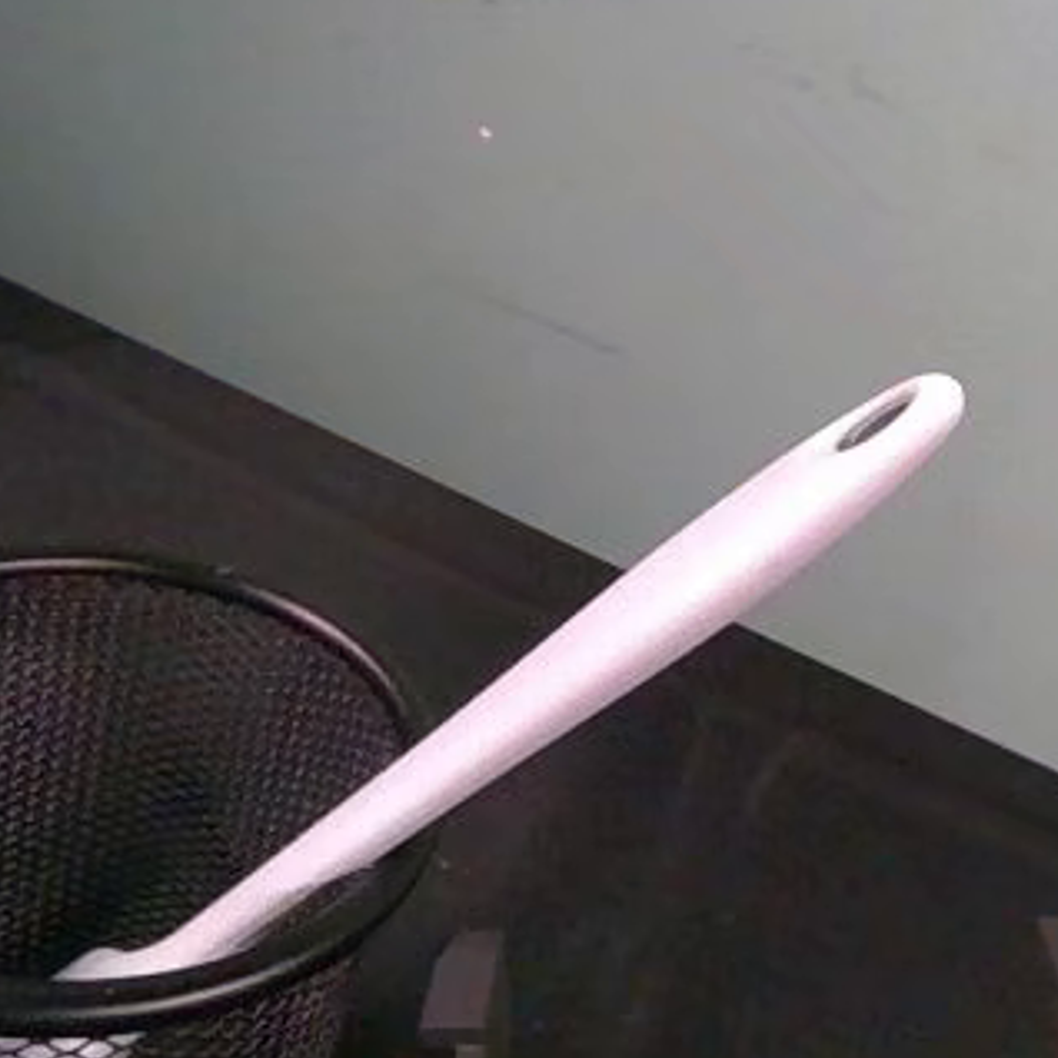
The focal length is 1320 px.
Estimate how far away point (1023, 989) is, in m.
0.34
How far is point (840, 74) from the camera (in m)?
0.66
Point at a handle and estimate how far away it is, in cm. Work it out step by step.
Pixel: (820, 490)
Edges: (506, 674), (554, 741)
Size in the image = √((554 − 506)² + (741 − 674)²) = 82 px
Actual size ≈ 1.0 cm
Distance = focal length × actual size / size in the image = 1320 × 1.0 / 82 = 16.1 cm
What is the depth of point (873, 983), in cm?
32.2
